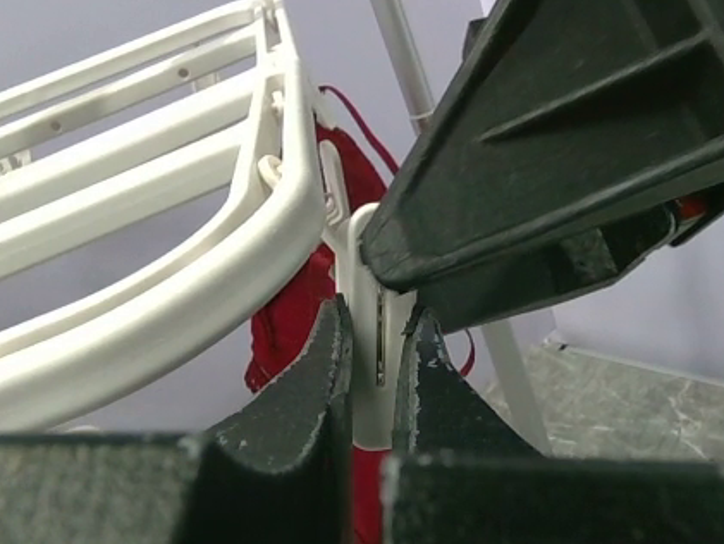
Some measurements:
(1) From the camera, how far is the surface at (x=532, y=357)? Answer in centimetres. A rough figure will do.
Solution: 86 centimeters.
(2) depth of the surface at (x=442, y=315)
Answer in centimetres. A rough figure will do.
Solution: 19 centimeters.
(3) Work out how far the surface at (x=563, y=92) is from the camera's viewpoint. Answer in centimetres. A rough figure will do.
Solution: 13 centimeters.
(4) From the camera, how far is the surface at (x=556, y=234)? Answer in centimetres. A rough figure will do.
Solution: 13 centimeters.
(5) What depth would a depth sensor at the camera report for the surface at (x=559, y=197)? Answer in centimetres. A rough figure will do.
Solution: 13 centimeters.
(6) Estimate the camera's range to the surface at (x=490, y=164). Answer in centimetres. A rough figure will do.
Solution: 13 centimeters.
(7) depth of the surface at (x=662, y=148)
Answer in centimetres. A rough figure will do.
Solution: 13 centimeters.
